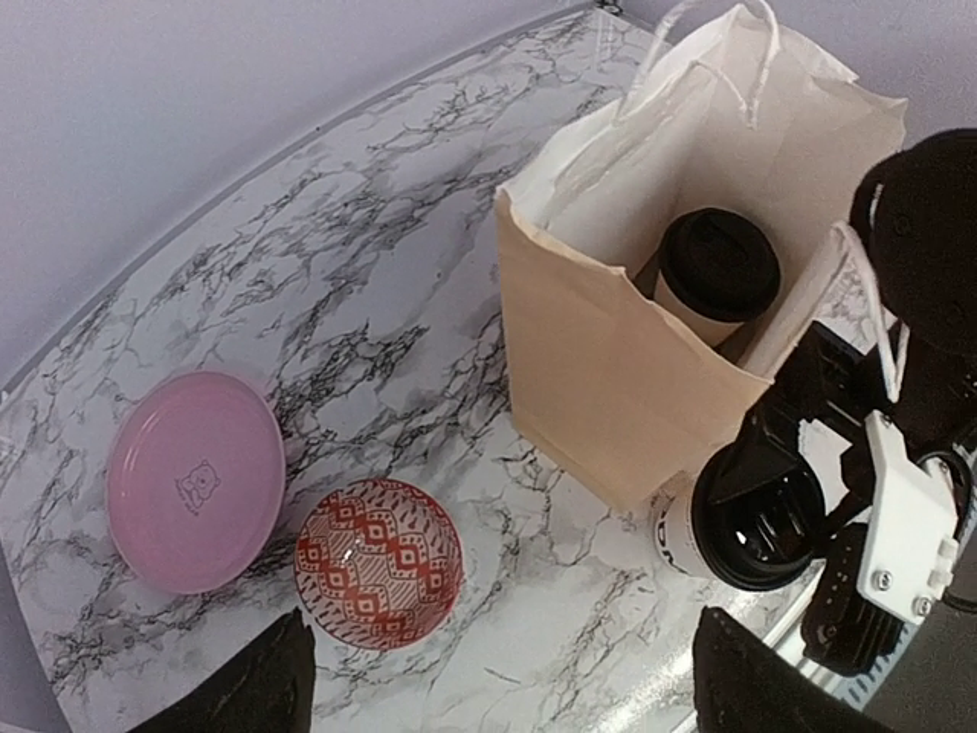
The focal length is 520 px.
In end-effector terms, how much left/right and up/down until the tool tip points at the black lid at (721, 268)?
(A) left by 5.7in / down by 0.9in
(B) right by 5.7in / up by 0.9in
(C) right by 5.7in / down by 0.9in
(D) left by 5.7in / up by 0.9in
(B) right by 5.7in / up by 0.9in

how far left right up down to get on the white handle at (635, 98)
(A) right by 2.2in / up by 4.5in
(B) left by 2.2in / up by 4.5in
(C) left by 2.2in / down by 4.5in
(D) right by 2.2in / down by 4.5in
(A) right by 2.2in / up by 4.5in

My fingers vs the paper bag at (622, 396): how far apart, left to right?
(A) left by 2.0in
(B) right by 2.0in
(B) right by 2.0in

